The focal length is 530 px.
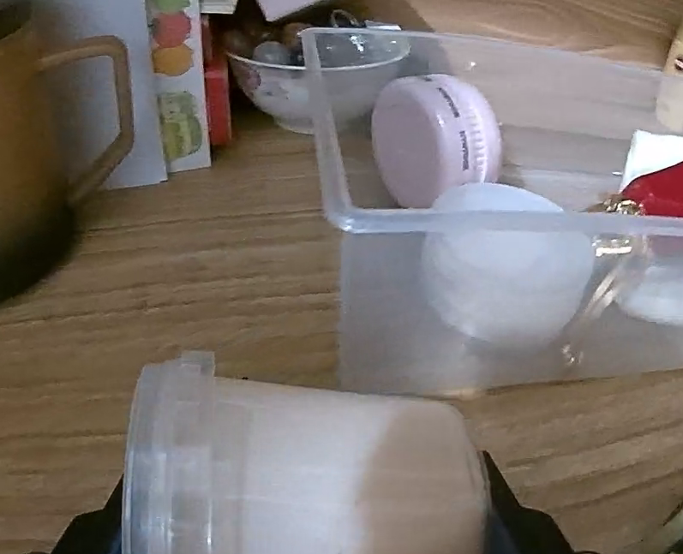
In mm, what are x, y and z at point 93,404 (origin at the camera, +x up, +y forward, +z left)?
(-42, 159, 83)

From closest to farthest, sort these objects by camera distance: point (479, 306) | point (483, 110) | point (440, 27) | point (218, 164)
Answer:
point (479, 306) < point (483, 110) < point (218, 164) < point (440, 27)

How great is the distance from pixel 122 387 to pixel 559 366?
151 millimetres

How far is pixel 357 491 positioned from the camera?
0.081 meters

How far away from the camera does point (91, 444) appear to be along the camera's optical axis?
0.485 feet

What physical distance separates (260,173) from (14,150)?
132 mm

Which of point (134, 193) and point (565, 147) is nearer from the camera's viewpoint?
point (134, 193)

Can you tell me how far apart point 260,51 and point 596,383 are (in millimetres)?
221

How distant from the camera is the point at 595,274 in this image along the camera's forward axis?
0.137m

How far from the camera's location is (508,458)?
0.154 m

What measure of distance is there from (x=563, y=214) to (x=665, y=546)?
0.107 m

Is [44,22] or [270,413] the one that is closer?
[270,413]

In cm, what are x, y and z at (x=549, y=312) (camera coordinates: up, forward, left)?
(-0.9, 14.7, -6.2)

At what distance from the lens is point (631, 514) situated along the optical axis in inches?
5.45

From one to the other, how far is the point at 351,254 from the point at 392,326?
0.031 m

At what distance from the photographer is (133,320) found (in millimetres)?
189

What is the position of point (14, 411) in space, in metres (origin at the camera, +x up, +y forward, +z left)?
(-0.045, 0.153, 0.114)

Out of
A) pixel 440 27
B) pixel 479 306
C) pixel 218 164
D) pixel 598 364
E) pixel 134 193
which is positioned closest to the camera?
pixel 479 306

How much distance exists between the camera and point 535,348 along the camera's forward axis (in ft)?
0.529

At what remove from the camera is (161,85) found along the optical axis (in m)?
0.233

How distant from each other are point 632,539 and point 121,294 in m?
0.207

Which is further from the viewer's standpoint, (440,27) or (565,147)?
(440,27)

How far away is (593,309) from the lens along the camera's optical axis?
0.149m
